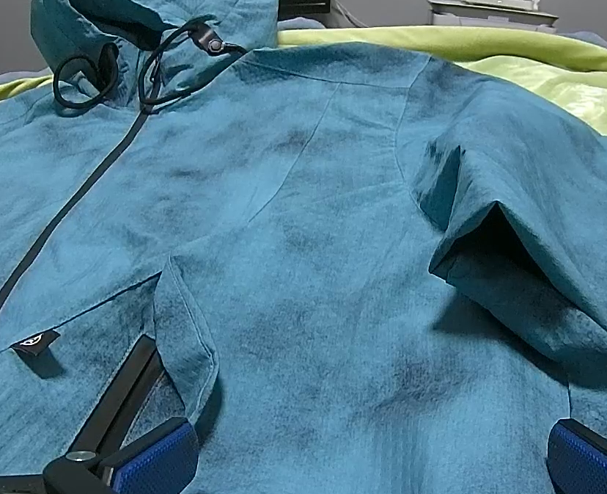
Prompt: Depth of the point at (545, 371) from the viewer (cm)?
Response: About 19.6 centimeters

Prompt: Please tell me the depth of the point at (325, 278) as seen from the camera. Give it in cm.
Response: About 27.9 centimeters

Prompt: What's the distance to the point at (403, 215) from the camera position (cm)?
Response: About 31.7 centimeters

Prompt: Need to know if the point at (437, 288) is further from the camera than the point at (179, 178). Reply YES or NO.
Response: NO

Prompt: Between the point at (267, 367) and the point at (278, 205), how much farther out is the latter (cm)?
Response: About 14.0 centimeters

Prompt: I'd like to know the distance between the point at (325, 278) and the point at (179, 178). Give it in cm.
Response: About 20.4 centimeters

Prompt: Roughly how far is the point at (403, 215) from the point at (267, 367) in the actual scene (cm)?
Response: About 13.4 centimeters

